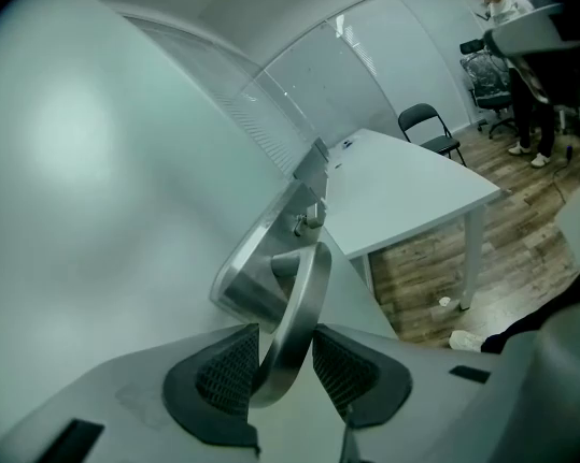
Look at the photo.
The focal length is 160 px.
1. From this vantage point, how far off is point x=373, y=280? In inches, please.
44.8 inches
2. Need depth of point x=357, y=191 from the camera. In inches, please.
29.1 inches
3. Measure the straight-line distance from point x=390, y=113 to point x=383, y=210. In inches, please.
93.7 inches
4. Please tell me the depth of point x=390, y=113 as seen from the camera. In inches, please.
73.6 inches
